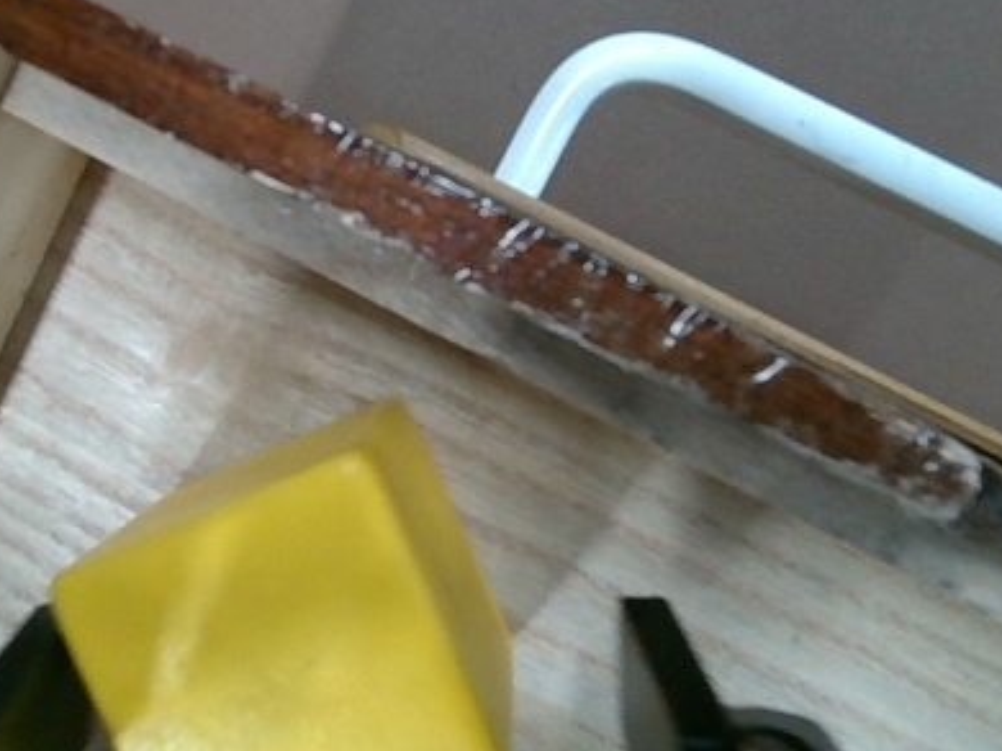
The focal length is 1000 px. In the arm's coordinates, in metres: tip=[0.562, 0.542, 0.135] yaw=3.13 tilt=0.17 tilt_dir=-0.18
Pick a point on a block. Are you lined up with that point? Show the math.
Block: at (289, 646)
Where the gripper would land: (354, 626)
Error right in the picture ≈ 0.001 m
Error up in the picture ≈ 0.014 m (measured in the arm's xy plane; from this camera angle, the point appears below the landing spot)
Picture right, in the arm's axes = (cos(yaw), sin(yaw)) = (cos(3.13), sin(3.13)) = (-1.000, 0.012)
Picture up, in the arm's axes = (-sin(yaw), cos(yaw)) = (-0.012, -1.000)
Move = error right × picture right + error up × picture up = 0.001 × (-1.000, 0.012) + 0.014 × (-0.012, -1.000) = (-0.001, -0.014) m
Target = tip + move = (0.562, 0.542) + (-0.001, -0.014) = (0.561, 0.528) m
Length of the move = √((-0.001)² + (-0.014)²) = 0.014 m
Lined up (within 0.02 m)? 0.014 < 0.02, so yes
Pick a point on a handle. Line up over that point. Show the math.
Handle: at (800, 119)
Where the gripper would land: (354, 626)
Error right in the picture ≈ 0.067 m
Error up in the picture ≈ 0.081 m
Picture right, in the arm's axes = (cos(yaw), sin(yaw)) = (cos(3.13), sin(3.13)) = (-1.000, 0.012)
Picture up, in the arm's axes = (-sin(yaw), cos(yaw)) = (-0.012, -1.000)
Move = error right × picture right + error up × picture up = 0.067 × (-1.000, 0.012) + 0.081 × (-0.012, -1.000) = (-0.068, -0.080) m
Target = tip + move = (0.562, 0.542) + (-0.068, -0.080) = (0.494, 0.462) m
Length of the move = √((-0.068)² + (-0.080)²) = 0.105 m
Lined up already (within 0.02 m)? 0.105 ≥ 0.02, so no
